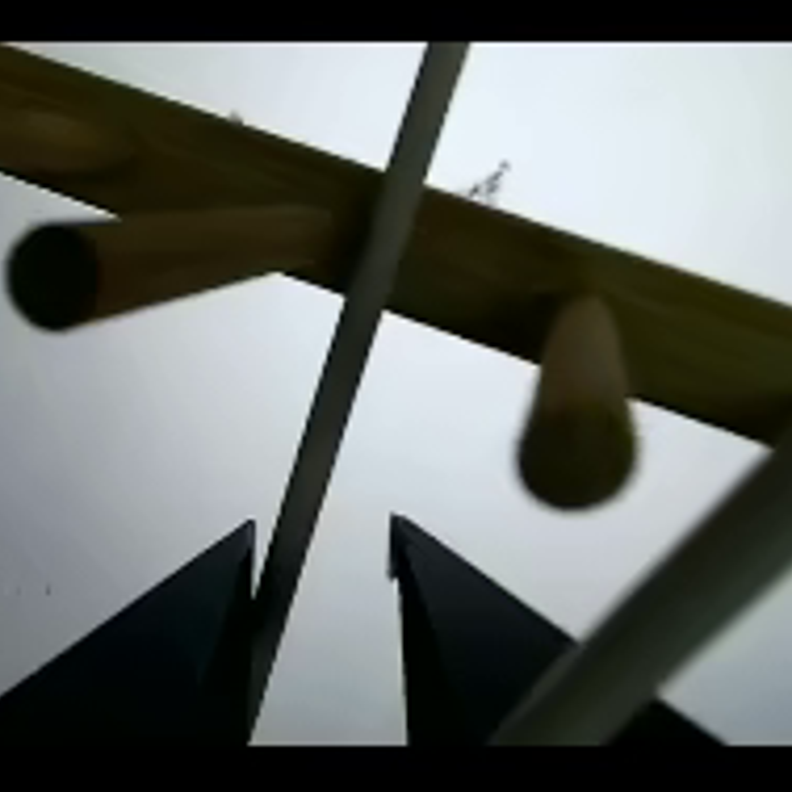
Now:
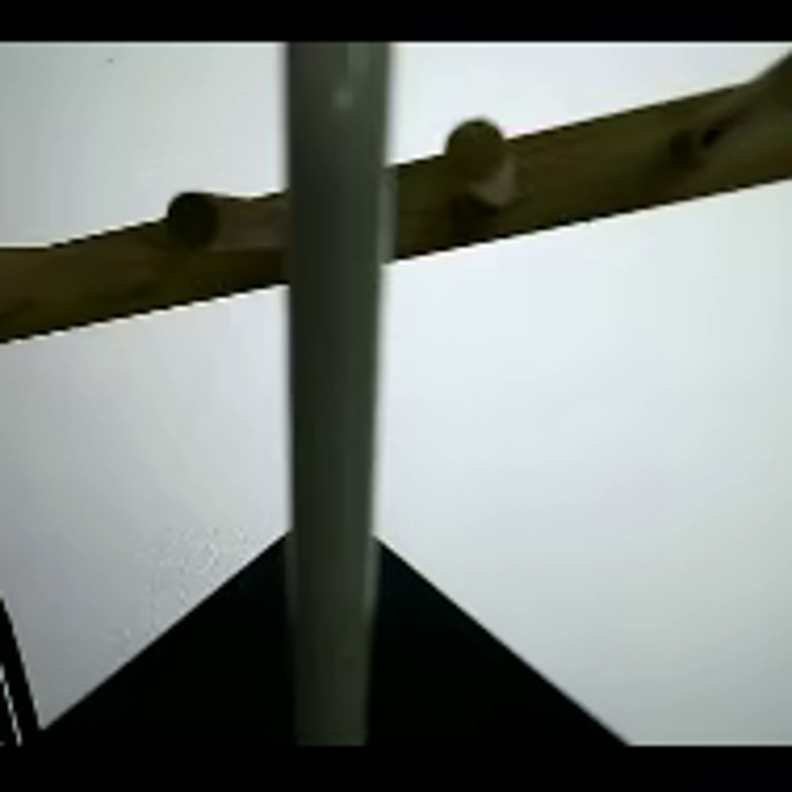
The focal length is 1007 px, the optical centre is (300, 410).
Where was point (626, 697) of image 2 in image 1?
out of view
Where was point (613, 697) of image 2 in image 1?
out of view
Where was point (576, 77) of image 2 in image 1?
out of view
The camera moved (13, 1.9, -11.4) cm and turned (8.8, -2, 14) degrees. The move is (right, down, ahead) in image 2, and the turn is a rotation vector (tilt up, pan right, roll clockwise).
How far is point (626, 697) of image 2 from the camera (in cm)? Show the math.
Same point in image 1: out of view, so can't triangulate
Estimated depth ≈ 35.3 cm
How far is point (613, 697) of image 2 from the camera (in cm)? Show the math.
Same point in image 1: out of view, so can't triangulate
Estimated depth ≈ 35.3 cm
